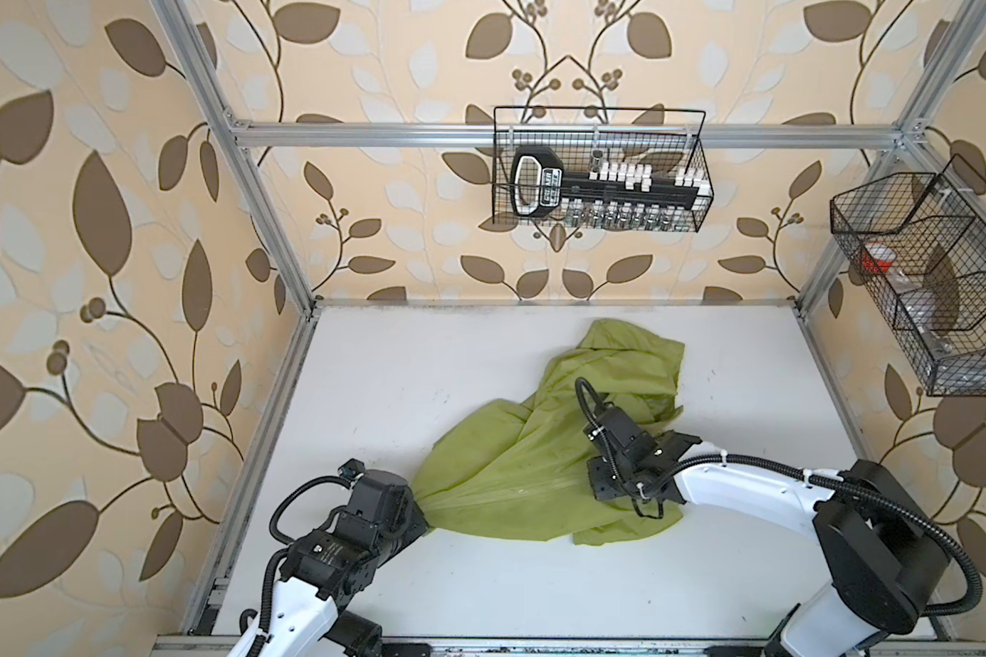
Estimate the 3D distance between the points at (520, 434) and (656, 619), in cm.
36.5
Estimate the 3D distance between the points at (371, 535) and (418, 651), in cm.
27.8
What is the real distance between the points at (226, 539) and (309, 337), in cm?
44.9
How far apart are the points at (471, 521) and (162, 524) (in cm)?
46.8
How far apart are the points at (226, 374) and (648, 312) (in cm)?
88.8
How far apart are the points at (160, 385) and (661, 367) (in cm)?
85.2
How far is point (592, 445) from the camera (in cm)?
72.8
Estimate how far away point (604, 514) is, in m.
0.863
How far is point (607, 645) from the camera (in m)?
0.786
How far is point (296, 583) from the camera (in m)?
0.538
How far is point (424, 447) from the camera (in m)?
0.986
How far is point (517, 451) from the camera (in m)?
0.886
